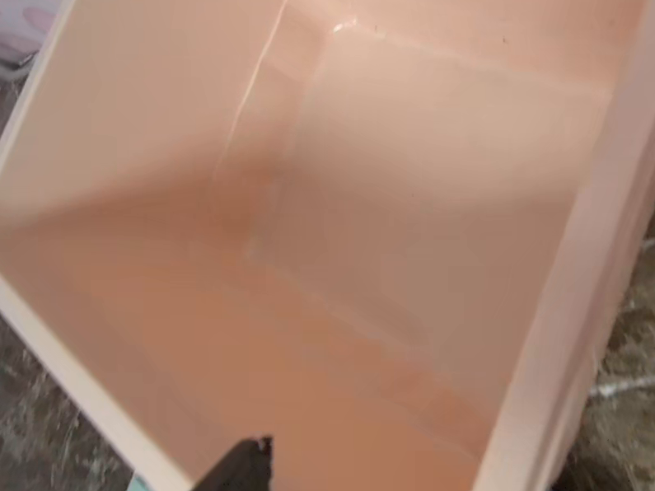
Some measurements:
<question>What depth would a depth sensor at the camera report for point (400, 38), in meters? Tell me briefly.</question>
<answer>Somewhere near 0.329 meters.</answer>
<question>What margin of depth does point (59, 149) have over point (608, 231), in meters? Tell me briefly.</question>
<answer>Approximately 0.203 meters.</answer>
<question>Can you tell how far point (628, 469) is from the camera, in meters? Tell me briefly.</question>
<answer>Around 0.236 meters.</answer>
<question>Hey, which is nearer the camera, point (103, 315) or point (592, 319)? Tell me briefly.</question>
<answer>Should be point (592, 319).</answer>
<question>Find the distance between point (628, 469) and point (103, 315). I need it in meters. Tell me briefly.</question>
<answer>0.239 meters</answer>
